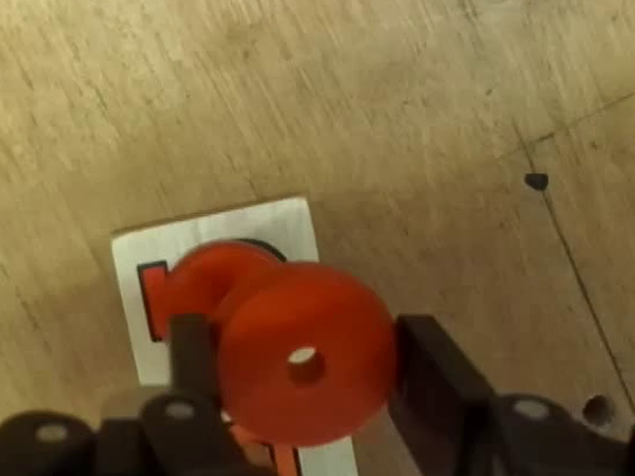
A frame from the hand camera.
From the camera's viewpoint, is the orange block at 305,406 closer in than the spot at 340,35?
Yes

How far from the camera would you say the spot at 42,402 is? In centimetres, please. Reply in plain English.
Along the camera's viewing axis, the spot at 42,402 is 23.2 cm out.

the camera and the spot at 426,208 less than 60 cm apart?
Yes

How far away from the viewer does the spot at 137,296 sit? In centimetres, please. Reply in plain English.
Looking through the camera, the spot at 137,296 is about 23.3 cm away.

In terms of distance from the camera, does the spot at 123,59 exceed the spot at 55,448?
Yes

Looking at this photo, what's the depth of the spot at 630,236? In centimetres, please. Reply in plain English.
From the viewpoint of this photo, the spot at 630,236 is 26.1 cm away.

